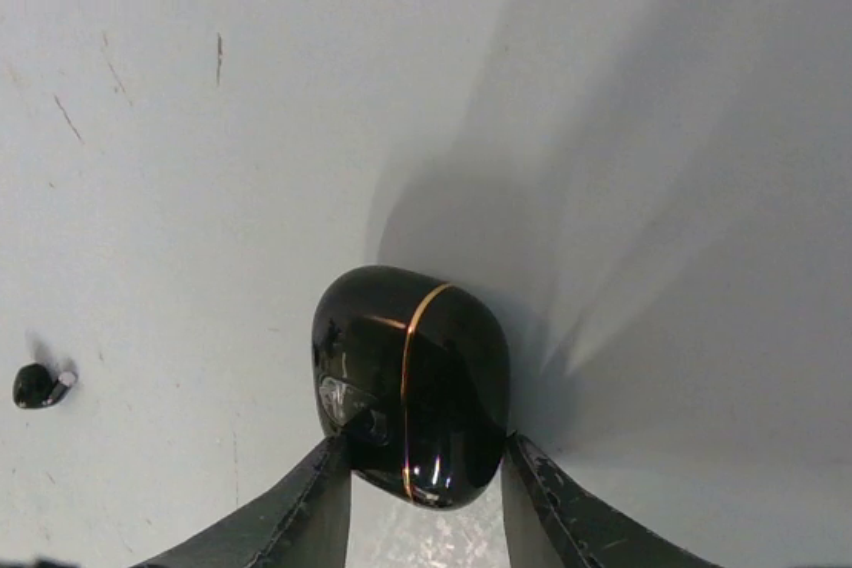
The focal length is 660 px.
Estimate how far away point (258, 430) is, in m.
0.20
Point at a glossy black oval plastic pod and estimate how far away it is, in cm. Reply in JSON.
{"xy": [409, 341], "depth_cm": 12.8}
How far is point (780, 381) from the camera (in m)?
0.11
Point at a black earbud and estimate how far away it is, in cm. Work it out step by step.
Location: (39, 387)
Endpoints: (14, 382), (66, 393)
Span in the image = √((66 − 14)² + (393 − 382)²) = 53 px
Real span ≈ 2.1 cm
Depth = focal length × real span / span in the image = 660 × 2.1 / 53 = 26.2 cm
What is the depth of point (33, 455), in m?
0.30
